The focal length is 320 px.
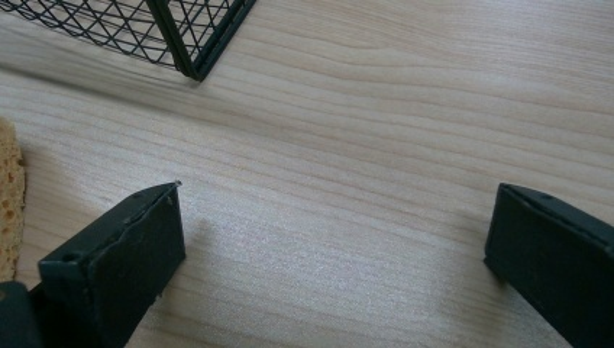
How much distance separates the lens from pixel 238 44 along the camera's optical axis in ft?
0.448

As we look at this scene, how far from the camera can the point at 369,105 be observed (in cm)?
12.1

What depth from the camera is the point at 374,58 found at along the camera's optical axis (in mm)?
132

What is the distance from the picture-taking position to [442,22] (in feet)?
0.465

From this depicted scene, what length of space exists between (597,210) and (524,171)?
2.4 cm

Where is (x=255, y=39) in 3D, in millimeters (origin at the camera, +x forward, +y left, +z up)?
(138, 22, 59)

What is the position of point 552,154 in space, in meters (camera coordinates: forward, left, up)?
(0.110, -0.087, 0.007)

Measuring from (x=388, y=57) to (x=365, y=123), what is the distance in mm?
36

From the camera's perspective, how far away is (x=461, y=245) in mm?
96

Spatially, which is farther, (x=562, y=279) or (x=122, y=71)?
(x=122, y=71)

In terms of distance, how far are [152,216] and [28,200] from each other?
0.228 ft

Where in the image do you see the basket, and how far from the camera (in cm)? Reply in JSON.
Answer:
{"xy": [196, 44], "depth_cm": 13.2}

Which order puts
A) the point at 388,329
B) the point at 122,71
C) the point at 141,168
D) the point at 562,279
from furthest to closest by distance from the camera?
the point at 122,71
the point at 141,168
the point at 388,329
the point at 562,279

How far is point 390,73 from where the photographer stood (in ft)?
0.420

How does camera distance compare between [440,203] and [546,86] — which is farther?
[546,86]

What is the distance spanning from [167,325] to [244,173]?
1.99 inches

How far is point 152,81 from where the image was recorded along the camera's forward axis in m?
0.127

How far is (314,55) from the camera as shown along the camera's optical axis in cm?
13.3
